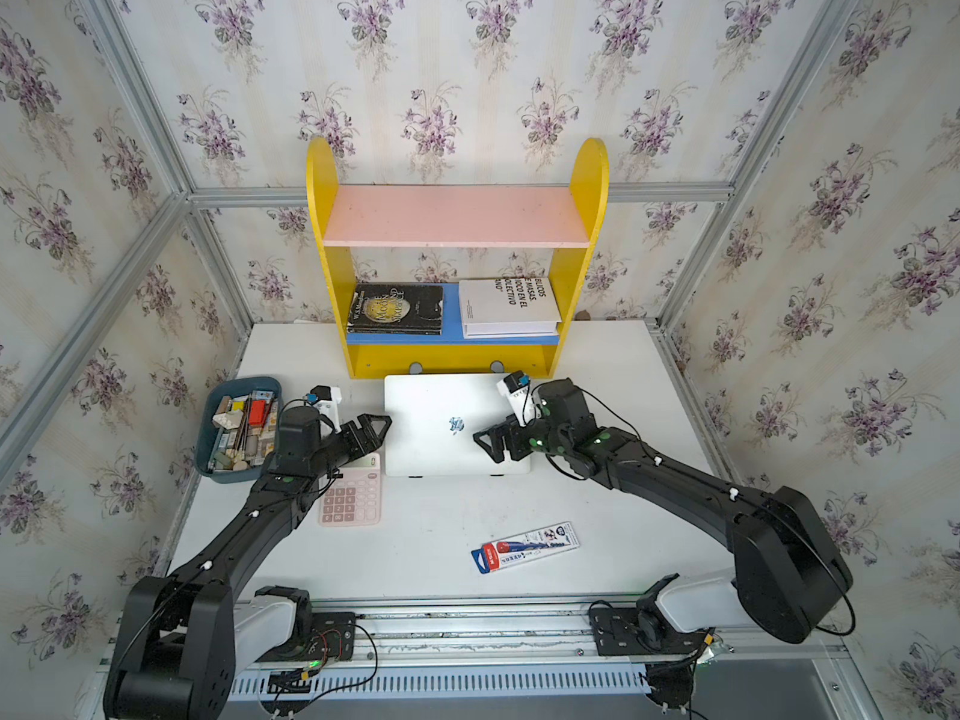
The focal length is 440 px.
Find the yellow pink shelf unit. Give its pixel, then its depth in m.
(436, 277), 1.175 m
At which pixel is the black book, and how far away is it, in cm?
(376, 308), 104.2 cm
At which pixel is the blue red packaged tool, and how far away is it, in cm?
(539, 543), 83.6 cm
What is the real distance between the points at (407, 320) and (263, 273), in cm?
43.7
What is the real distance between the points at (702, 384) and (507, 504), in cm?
64.0
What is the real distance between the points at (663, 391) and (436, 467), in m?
0.617
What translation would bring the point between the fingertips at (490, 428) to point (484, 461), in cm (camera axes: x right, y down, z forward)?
-0.9, 7.1, 3.1
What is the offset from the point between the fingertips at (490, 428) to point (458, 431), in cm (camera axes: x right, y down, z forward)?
-6.1, 1.6, 6.2
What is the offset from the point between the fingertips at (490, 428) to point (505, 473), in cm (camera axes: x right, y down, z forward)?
4.1, 10.6, 7.8
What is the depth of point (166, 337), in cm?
92.2
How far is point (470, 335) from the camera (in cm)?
99.7
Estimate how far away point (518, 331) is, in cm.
100.8
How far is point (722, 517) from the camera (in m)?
0.468
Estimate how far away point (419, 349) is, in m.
1.158
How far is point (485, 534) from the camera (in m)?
0.860
